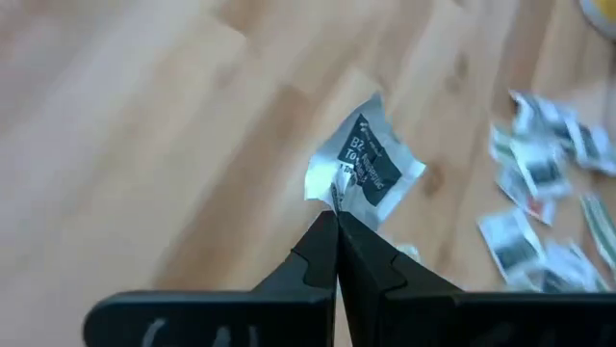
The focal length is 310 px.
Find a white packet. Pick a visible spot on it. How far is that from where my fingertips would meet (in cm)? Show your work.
Where the fingertips would meet: at (338, 230), depth ~ 11.0 cm
White packet: at (510, 236), depth ~ 26.2 cm
Ahead = object depth - fingertip depth = 26.2 - 11.0 = 15.2 cm
Right of the fingertips ~ 16.0 cm
Down from the fingertips ~ 3.2 cm
Distance = sqrt(ahead**2 + right**2 + down**2) = sqrt(15.2**2 + 16.0**2 + 3.2**2) = 22.3 cm
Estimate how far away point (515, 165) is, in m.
0.284
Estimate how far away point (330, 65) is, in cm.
26.6
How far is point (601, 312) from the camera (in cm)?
3.6
